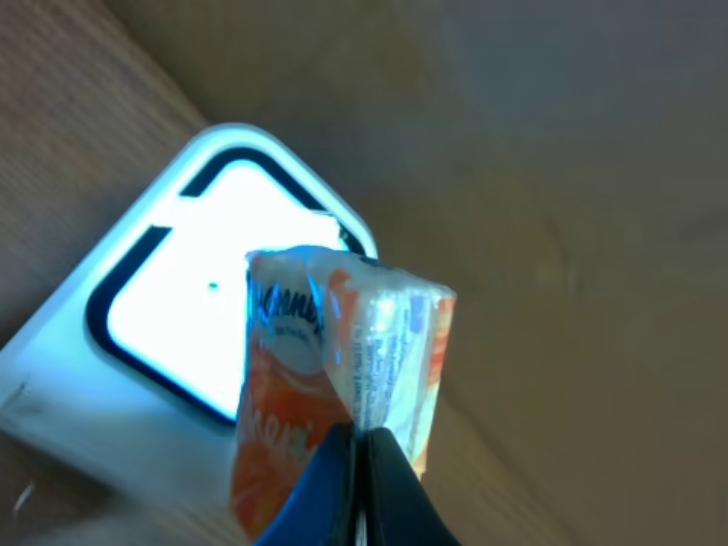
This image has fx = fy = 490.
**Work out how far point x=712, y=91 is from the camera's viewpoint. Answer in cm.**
16.1

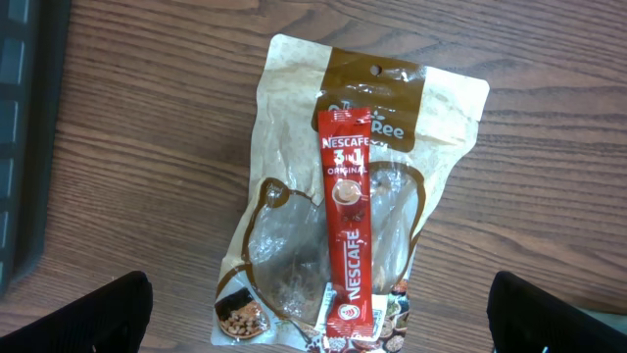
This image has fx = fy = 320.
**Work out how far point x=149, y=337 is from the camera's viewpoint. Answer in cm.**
26.9

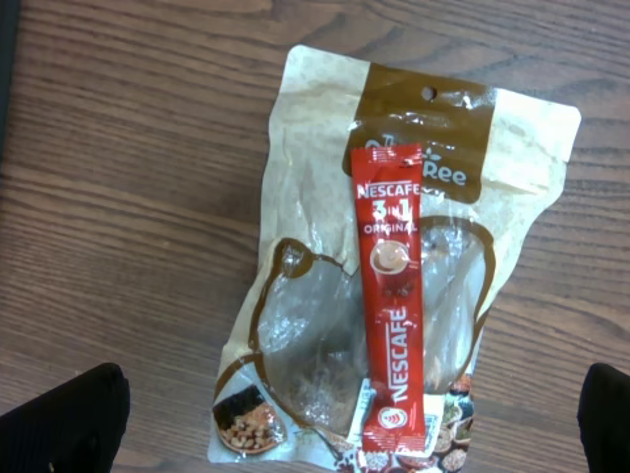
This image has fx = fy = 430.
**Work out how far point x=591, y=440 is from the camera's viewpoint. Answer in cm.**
7.8

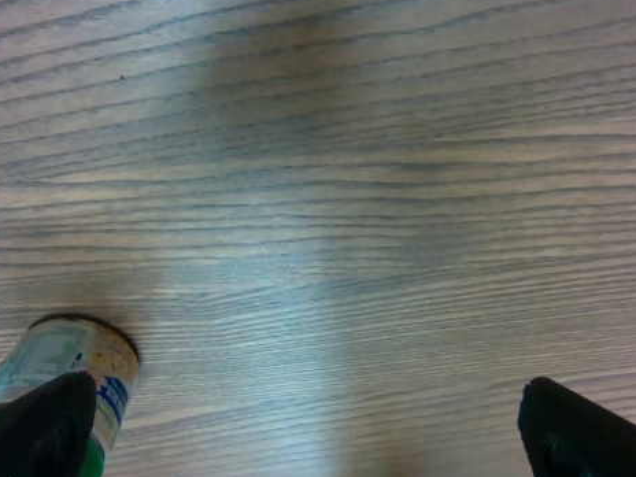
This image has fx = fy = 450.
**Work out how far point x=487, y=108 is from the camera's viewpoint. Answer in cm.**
19.2

